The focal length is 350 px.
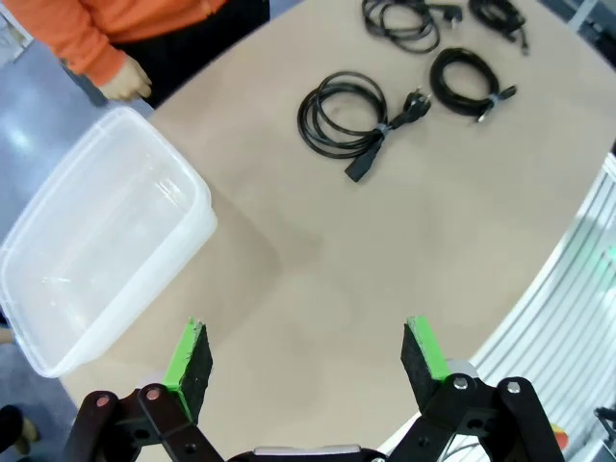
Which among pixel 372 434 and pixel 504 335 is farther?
pixel 504 335

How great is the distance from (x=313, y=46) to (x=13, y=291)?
1.994ft

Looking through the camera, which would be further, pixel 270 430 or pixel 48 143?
pixel 48 143

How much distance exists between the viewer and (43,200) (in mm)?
379

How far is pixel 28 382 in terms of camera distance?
1.323 metres

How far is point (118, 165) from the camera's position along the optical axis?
17.74 inches

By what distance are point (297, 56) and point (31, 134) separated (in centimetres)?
205.5

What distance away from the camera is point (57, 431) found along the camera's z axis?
1.262m

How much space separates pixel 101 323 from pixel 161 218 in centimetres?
18.3

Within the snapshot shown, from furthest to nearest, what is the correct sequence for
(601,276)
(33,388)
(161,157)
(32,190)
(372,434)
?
(32,190) → (33,388) → (601,276) → (161,157) → (372,434)

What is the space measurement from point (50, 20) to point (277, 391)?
2.133 feet

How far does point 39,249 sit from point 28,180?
169.6 cm

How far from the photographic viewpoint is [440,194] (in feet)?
1.487

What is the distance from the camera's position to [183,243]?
378 mm

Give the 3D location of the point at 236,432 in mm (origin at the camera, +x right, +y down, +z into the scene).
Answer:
(-94, 260, 409)

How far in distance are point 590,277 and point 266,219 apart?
25.48 inches

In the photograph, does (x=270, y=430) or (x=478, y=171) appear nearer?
(x=270, y=430)

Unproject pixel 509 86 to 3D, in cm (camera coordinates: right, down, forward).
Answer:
(34.4, -25.6, 48.4)

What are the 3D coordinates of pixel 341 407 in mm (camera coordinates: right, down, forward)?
(44, 217, 407)

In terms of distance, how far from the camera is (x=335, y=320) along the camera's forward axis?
0.431 meters

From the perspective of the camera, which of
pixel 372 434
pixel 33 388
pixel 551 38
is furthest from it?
pixel 33 388

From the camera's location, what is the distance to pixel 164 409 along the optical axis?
0.085 meters

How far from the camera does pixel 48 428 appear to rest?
1.265 m
